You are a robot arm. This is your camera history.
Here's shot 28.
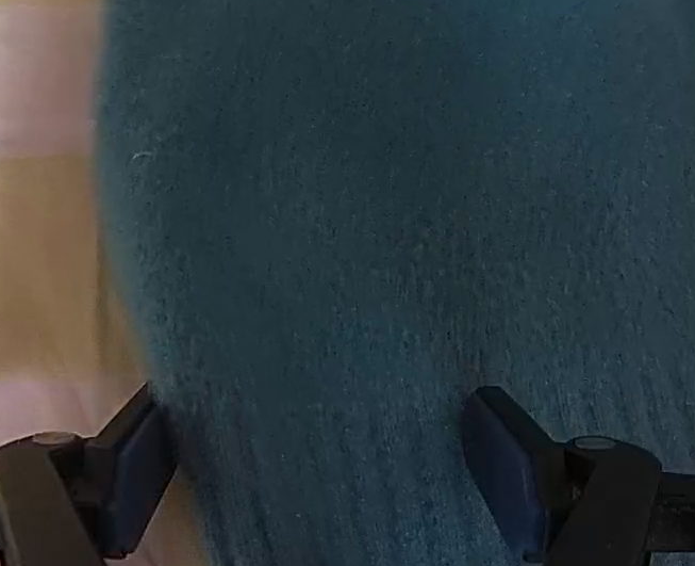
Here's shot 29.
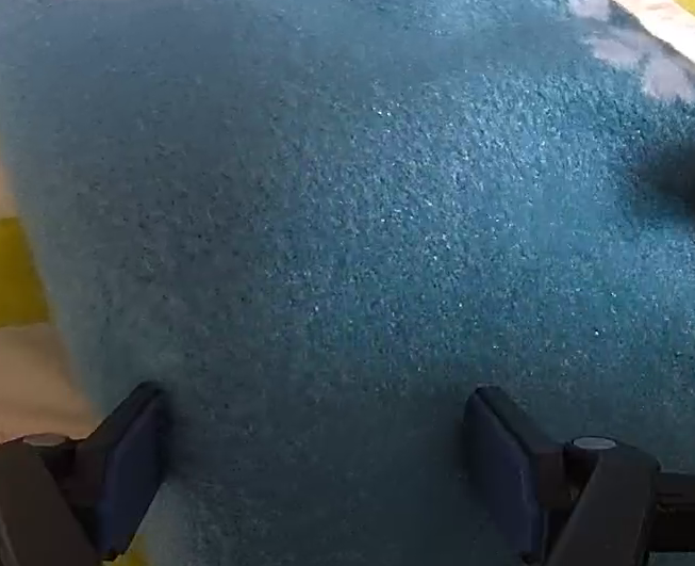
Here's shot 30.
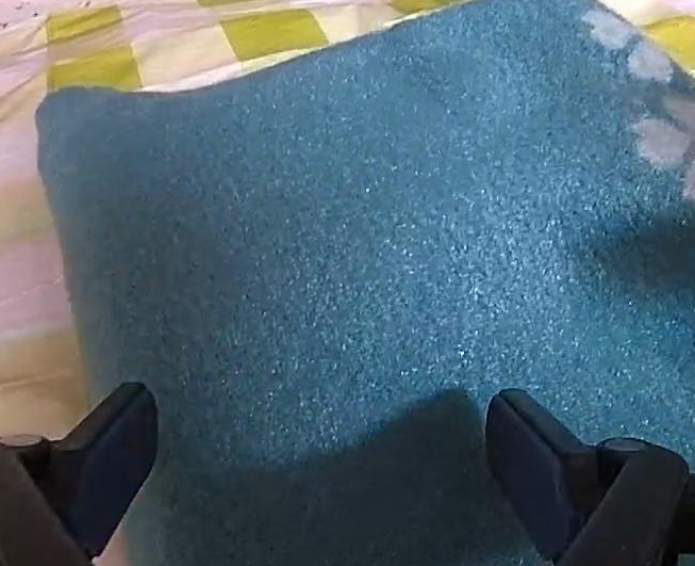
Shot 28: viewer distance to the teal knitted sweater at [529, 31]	20.4cm
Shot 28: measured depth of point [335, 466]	14.9cm
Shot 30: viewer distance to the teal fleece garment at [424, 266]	20.3cm
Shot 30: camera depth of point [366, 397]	17.9cm
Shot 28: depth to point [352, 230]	17.3cm
